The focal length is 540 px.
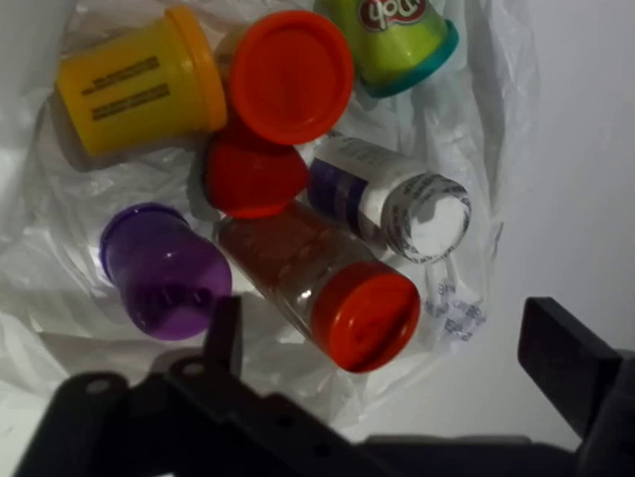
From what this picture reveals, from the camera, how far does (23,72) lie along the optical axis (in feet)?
0.566

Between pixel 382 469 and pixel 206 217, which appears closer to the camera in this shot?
pixel 382 469

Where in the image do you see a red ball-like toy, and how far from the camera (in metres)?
(254, 180), 0.230 metres

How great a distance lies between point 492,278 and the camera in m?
0.429

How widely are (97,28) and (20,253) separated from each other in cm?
9.4

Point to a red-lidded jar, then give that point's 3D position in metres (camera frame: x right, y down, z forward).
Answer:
(369, 317), at (0.019, 0.029, 0.202)

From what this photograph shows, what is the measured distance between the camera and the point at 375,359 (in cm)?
20.5

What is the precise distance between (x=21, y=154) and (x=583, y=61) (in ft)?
1.205

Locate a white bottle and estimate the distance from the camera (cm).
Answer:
[358, 186], 25.1 cm

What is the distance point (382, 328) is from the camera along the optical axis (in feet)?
0.676

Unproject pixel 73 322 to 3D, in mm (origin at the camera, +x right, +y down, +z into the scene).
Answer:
(-106, 36, 230)

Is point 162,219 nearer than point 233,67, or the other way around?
point 233,67

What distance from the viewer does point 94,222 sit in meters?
0.243

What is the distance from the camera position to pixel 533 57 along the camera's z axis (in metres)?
0.263

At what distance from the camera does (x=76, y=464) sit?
85 mm

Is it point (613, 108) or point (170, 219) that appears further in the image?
point (613, 108)

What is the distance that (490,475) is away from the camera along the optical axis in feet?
0.294

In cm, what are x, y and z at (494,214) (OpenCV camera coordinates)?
(9.5, -1.3, 29.9)

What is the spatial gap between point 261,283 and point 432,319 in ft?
0.308

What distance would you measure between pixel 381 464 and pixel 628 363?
2.89 inches
